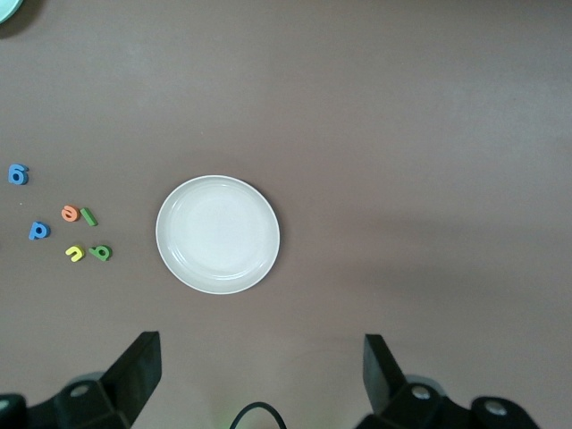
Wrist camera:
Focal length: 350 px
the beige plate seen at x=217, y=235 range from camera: 57.6 centimetres.
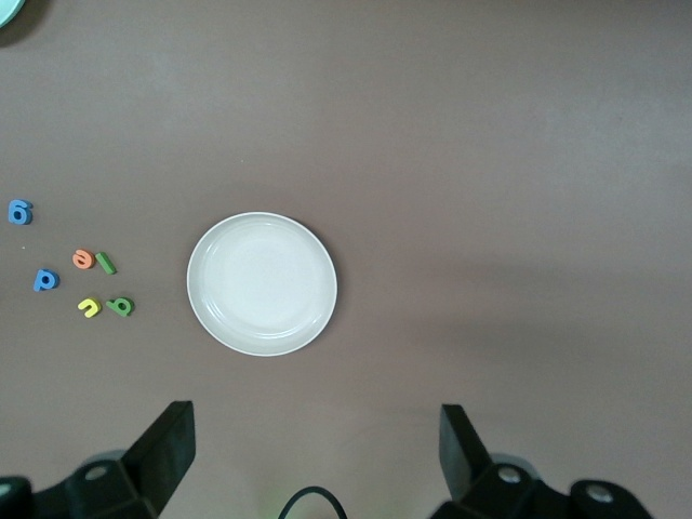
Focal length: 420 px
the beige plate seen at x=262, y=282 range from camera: 57.5 centimetres.
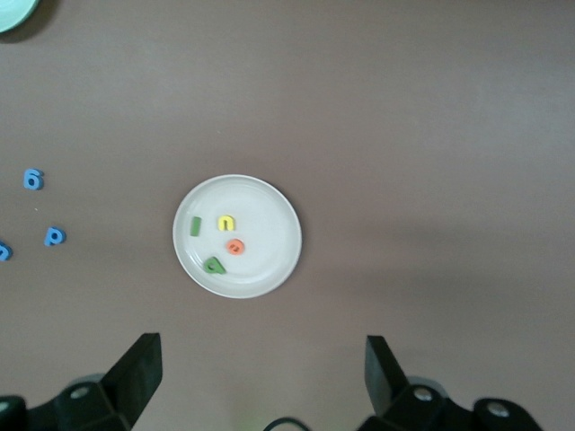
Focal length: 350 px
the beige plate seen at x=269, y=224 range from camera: 55.5 centimetres.
